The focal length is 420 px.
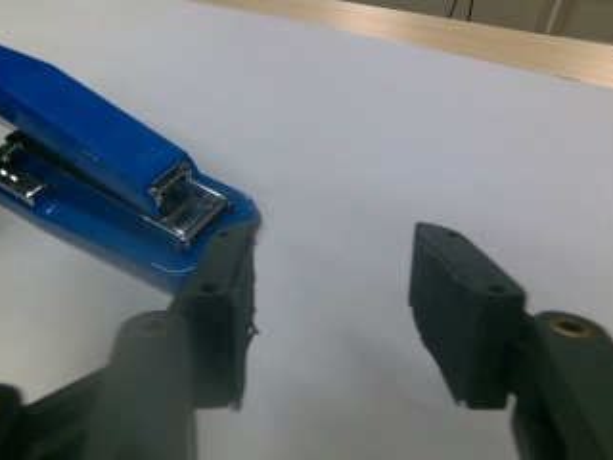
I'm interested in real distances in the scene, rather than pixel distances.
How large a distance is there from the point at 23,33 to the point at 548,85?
0.382 metres

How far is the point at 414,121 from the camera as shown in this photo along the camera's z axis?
214 mm

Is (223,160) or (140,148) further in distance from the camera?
(223,160)

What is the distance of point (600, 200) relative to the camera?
17.0cm

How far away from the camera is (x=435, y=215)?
0.171 m

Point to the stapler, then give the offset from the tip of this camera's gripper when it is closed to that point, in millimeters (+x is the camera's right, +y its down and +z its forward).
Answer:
[98, 163], offset (-80, -30, 32)

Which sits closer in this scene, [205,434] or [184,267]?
[205,434]

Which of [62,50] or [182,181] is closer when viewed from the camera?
[182,181]

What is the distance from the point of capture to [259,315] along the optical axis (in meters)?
0.145

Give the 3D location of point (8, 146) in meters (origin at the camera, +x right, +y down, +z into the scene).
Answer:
(-0.141, -0.040, 0.192)

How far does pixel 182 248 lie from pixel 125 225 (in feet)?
0.097

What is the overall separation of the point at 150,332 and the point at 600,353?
0.225ft

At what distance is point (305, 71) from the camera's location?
256 mm

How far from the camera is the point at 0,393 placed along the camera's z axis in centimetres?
5.7

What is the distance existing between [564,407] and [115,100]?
0.264 m

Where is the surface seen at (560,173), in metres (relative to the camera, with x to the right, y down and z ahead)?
(0.110, -0.025, 0.182)

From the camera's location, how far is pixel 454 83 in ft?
0.774

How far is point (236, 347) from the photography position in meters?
0.076
